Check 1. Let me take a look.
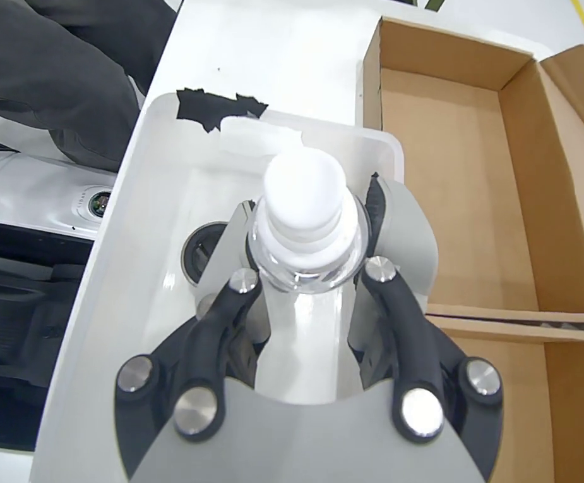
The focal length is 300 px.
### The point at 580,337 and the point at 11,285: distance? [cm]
Roughly 80.8 cm.

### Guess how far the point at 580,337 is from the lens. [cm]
Looks like 23.4 cm.

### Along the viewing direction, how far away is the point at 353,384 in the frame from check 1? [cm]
Around 26.2 cm.

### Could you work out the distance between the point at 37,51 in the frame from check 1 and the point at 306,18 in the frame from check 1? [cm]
About 36.7 cm apart.

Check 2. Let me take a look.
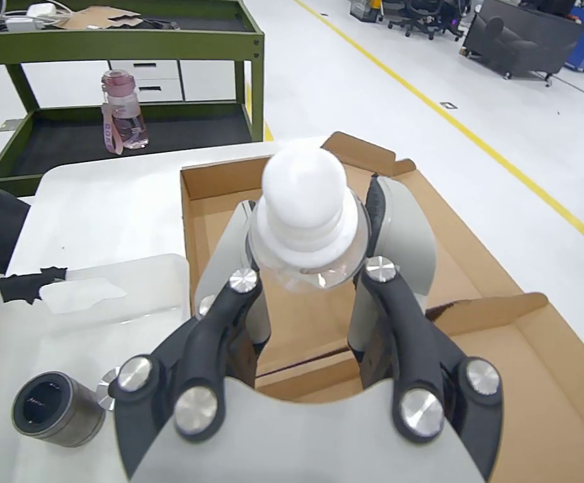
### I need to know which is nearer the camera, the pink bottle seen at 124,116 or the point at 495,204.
The nearer one is the pink bottle seen at 124,116.

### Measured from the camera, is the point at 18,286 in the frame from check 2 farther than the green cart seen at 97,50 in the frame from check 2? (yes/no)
No.

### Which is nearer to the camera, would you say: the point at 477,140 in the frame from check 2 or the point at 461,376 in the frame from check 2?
The point at 461,376 in the frame from check 2, by the look of it.

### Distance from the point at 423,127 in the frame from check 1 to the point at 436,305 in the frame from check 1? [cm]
The distance is about 23.2 cm.

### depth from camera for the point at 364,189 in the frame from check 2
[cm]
Roughly 50.3 cm.

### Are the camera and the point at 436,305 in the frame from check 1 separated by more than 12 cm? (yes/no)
Yes.

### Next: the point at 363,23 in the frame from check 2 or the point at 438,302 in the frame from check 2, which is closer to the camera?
the point at 438,302 in the frame from check 2

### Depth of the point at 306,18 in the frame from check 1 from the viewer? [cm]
Maybe 38.2 cm.

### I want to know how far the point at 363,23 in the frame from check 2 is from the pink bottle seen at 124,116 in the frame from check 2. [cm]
roughly 391.6 cm

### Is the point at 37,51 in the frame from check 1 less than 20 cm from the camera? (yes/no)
No.

